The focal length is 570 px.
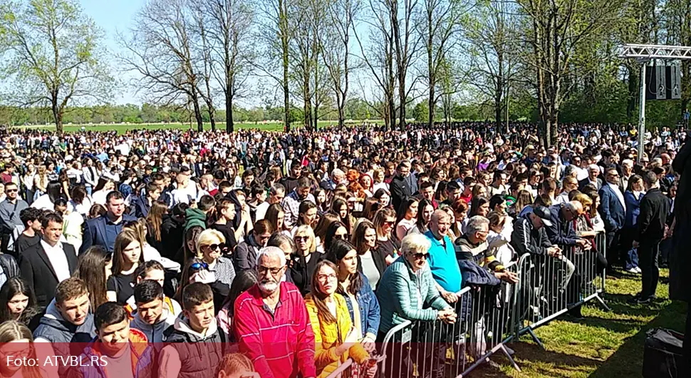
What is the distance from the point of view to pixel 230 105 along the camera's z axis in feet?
153

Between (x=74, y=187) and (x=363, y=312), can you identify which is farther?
(x=74, y=187)

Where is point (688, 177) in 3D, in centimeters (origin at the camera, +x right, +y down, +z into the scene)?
(194, -6, 322)

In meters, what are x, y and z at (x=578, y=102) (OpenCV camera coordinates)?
(21.47, -7.97, 52.38)

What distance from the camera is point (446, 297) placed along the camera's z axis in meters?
5.04

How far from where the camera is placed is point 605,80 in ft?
105

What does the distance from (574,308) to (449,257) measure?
2.84 meters

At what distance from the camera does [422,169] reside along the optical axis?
43.2 feet

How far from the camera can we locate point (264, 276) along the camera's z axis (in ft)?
12.9

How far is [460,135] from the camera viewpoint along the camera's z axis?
38562 mm

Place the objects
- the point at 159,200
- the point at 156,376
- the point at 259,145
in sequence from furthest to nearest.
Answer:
1. the point at 259,145
2. the point at 159,200
3. the point at 156,376

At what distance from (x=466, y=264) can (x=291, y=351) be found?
7.27ft

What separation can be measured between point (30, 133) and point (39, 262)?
45.3m

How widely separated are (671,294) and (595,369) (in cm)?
293

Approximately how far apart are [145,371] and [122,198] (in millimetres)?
4377

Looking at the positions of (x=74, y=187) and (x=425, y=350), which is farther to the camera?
(x=74, y=187)

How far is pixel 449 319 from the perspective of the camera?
4.80m

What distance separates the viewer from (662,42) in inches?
1690

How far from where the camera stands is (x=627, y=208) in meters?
9.00

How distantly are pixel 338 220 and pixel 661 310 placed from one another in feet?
14.9

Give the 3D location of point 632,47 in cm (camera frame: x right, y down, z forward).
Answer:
(776, -382, 1536)

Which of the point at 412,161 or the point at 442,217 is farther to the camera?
the point at 412,161

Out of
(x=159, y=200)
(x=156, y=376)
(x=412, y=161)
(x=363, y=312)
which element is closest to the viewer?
(x=156, y=376)
